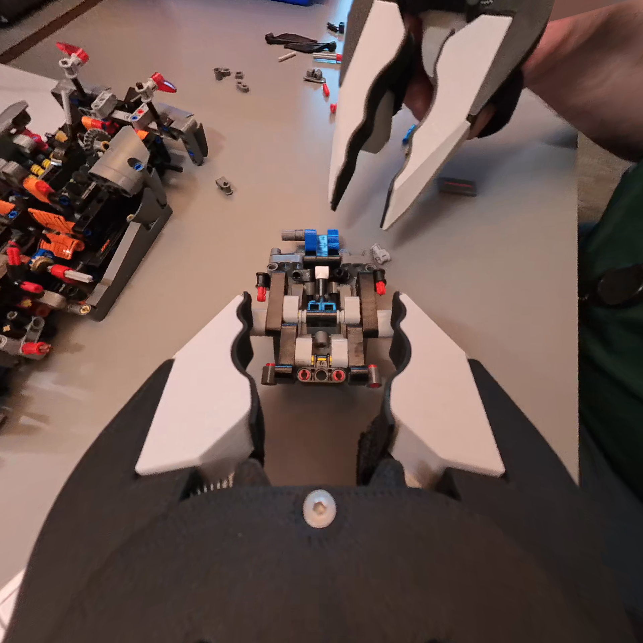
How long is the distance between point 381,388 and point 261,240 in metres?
0.141

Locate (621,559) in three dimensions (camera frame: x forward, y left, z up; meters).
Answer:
(0.187, -0.208, -0.165)

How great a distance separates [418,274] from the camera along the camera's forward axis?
204mm

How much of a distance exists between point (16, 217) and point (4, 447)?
0.446 feet

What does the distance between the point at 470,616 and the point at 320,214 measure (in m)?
0.226

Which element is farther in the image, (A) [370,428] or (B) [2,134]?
(B) [2,134]

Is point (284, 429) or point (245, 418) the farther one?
point (284, 429)

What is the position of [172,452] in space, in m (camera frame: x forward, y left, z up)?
(0.062, 0.034, -0.030)

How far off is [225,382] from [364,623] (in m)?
0.060

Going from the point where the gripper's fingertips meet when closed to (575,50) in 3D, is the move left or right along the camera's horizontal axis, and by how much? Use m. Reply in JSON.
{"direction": "right", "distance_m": 0.167}

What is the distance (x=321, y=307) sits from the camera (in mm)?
145

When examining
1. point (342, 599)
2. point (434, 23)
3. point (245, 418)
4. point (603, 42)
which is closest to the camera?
point (342, 599)

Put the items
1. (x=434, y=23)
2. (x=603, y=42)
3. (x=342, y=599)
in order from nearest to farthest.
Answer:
(x=342, y=599) → (x=434, y=23) → (x=603, y=42)

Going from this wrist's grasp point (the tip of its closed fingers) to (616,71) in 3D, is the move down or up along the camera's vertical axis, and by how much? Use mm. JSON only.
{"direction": "up", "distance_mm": 161}

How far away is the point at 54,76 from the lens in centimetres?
27.8

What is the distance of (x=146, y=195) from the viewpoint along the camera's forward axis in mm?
190

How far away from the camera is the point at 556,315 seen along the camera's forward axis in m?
0.194

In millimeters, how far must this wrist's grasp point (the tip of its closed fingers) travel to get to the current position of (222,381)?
84

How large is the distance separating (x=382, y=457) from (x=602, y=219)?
10.80 inches

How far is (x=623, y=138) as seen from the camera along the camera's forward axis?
0.231 m

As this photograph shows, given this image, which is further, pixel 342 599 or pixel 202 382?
pixel 202 382

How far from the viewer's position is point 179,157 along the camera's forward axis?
24.2 cm

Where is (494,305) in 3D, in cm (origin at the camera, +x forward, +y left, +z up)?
(19.6, -12.6, 1.2)

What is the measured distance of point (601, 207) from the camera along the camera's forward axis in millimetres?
1232

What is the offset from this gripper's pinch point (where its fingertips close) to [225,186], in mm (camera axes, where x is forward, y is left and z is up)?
(68, 78, 94)

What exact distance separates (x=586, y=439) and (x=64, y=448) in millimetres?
359

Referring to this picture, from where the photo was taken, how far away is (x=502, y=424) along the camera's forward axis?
2.69 inches
